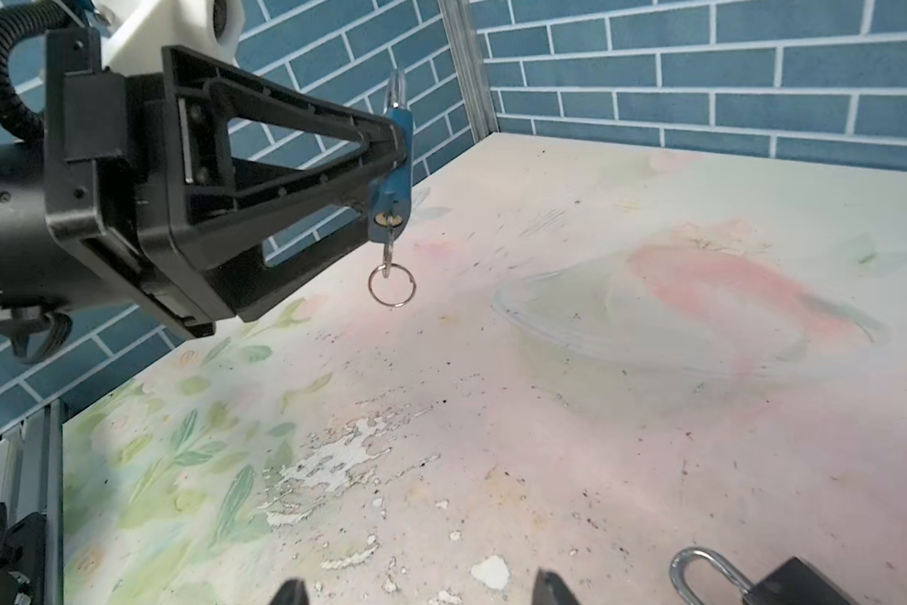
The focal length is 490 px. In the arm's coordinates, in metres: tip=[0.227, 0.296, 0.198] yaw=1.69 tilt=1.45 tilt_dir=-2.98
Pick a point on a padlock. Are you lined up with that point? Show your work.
Padlock: at (793, 600)
Where the gripper would land, going straight down: below the picture
Offset right in the picture ≈ 0.122 m
Offset up in the picture ≈ 0.064 m
Picture right, in the arm's axes = (cos(yaw), sin(yaw)) = (cos(1.69), sin(1.69)) = (-0.119, 0.993)
Picture up, in the arm's axes = (-sin(yaw), cos(yaw)) = (-0.993, -0.119)
Move = offset right * picture right + offset up * picture up = 0.122 * (-0.119, 0.993) + 0.064 * (-0.993, -0.119) = (-0.078, 0.114) m
Target = tip + move = (0.227, 0.296) + (-0.078, 0.114) = (0.149, 0.410) m
Length of the move = sqrt((-0.078)^2 + 0.114^2) = 0.138 m
Lined up (within 0.02 m)? 0.138 >= 0.02, so no
